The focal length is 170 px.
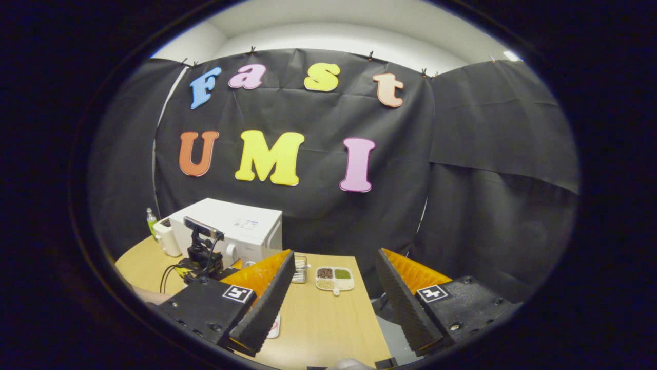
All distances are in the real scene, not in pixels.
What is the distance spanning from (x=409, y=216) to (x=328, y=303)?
66.7 centimetres

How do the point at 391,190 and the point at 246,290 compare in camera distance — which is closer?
the point at 246,290

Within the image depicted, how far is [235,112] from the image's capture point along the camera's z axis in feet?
2.25

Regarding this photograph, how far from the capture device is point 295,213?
832mm

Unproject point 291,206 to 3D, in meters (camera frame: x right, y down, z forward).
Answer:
(-0.197, 0.100, 0.825)

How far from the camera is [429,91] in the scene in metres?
0.66

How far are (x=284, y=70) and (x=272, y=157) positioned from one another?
1.902 ft

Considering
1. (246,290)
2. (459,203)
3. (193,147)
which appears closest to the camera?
(246,290)

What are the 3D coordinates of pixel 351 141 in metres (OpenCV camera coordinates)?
(0.108, -0.262, 0.759)

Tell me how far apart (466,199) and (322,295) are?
0.73m

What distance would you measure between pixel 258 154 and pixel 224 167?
0.653 ft

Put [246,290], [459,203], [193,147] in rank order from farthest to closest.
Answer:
1. [193,147]
2. [459,203]
3. [246,290]

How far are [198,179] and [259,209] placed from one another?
1.492ft

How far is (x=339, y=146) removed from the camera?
0.78m

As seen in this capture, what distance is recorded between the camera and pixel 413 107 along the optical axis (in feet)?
2.27

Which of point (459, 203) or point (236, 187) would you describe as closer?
point (459, 203)

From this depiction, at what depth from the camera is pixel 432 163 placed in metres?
0.77

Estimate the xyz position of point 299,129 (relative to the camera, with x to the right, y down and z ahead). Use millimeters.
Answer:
(-149, -335, 756)

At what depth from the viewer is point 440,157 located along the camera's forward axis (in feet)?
2.25

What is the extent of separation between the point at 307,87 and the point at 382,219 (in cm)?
89.5

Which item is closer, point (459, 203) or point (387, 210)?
point (459, 203)

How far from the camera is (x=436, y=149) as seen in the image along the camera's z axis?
710 mm

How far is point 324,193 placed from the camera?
0.81m
